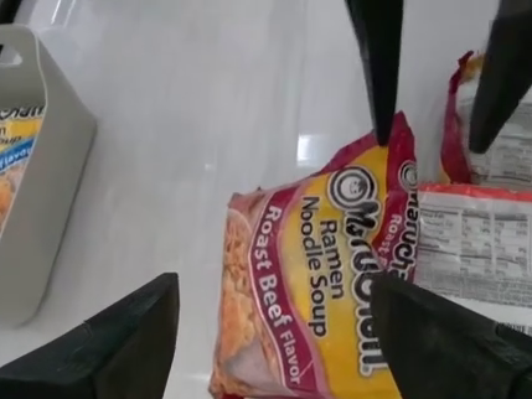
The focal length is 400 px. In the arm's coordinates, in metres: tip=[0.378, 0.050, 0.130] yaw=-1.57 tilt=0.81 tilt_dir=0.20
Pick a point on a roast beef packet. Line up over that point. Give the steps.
Roast beef packet: pixel (315, 298)
Spot straight below the gripper: (304, 342)
Offset right in the picture ≈ 0.007 m
Offset up in the picture ≈ 0.019 m
Picture right, in the arm's axes = (cos(yaw), sin(yaw)) = (cos(-1.57), sin(-1.57)) = (0.001, -1.000)
Picture up, in the arm's axes = (-sin(yaw), cos(yaw)) = (1.000, 0.001)
Move = offset right × picture right + offset up × picture up = 0.007 × (0.001, -1.000) + 0.019 × (1.000, 0.001) = (0.019, -0.007) m
New position = tip + move = (0.378, 0.050) + (0.019, -0.007) = (0.397, 0.043) m
Length of the move = √(0.019² + (-0.007)²) = 0.02025 m
Lined up already (within 0.02 m)? 0.02025 ≥ 0.02, so no
